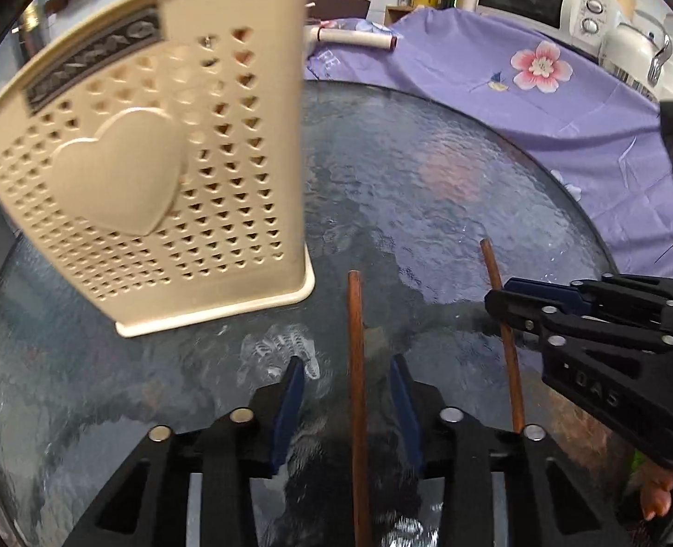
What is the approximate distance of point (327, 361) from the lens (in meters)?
0.14

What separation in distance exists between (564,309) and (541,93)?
0.64 metres

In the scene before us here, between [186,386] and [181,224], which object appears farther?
[186,386]

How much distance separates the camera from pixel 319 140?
0.919ft

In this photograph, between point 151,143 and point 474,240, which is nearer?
point 151,143

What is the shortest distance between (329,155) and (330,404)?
8.65 inches

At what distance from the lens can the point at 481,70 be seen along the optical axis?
51.1 centimetres

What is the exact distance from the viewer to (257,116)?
0.07 meters

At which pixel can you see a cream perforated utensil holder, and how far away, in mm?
(163, 185), 80 mm

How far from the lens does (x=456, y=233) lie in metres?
0.20

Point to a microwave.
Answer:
(534, 0)

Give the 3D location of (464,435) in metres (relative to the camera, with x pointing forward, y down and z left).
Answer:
(0.062, 0.044, -0.034)

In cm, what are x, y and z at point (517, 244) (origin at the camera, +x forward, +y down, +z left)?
(19.1, -2.5, -14.3)

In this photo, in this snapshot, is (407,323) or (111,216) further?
(407,323)

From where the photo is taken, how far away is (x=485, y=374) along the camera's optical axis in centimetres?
13.1

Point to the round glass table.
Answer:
(441,172)

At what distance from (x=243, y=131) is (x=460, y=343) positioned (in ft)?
0.47

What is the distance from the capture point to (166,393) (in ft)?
0.40

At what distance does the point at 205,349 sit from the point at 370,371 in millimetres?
89

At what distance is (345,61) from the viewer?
538 mm
